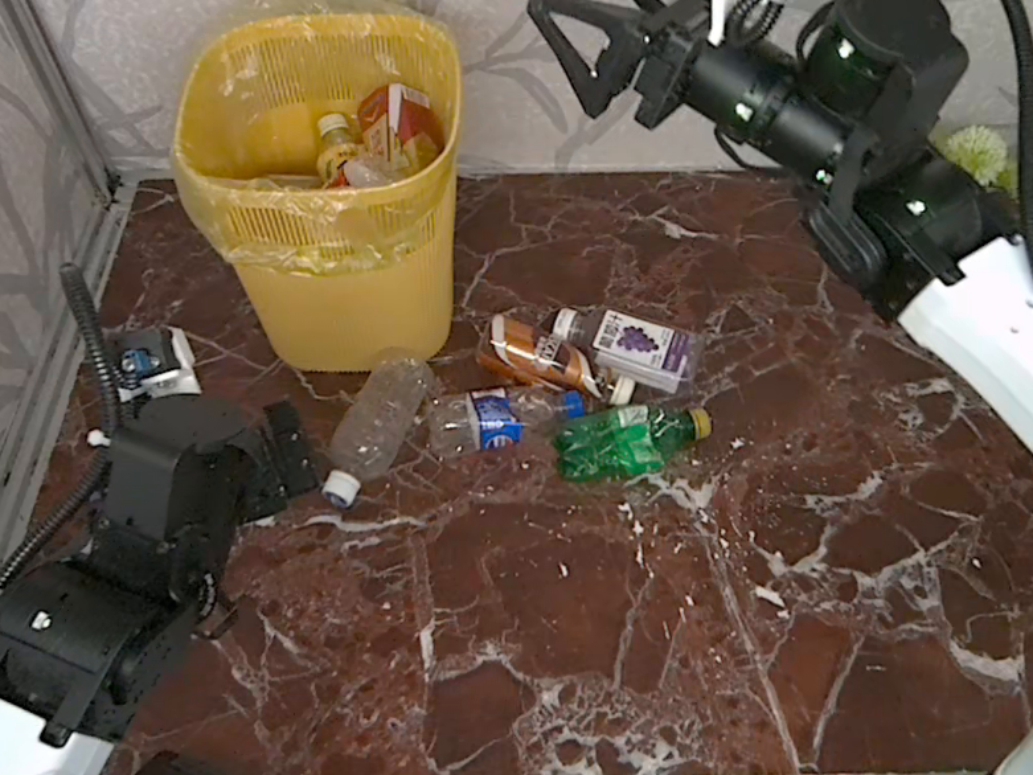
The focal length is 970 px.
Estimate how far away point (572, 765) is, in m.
0.801
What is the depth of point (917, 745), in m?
0.815
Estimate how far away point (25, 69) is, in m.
1.092
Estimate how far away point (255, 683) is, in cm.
84.6
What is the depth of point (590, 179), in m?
1.231
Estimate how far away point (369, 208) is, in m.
0.826
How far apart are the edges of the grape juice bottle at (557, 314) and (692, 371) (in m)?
0.153
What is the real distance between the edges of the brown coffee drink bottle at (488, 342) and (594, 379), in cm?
11.5
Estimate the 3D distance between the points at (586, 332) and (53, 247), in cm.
65.4
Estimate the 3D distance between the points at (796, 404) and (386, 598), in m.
0.459
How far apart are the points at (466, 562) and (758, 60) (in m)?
0.571
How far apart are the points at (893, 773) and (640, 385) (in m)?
0.406
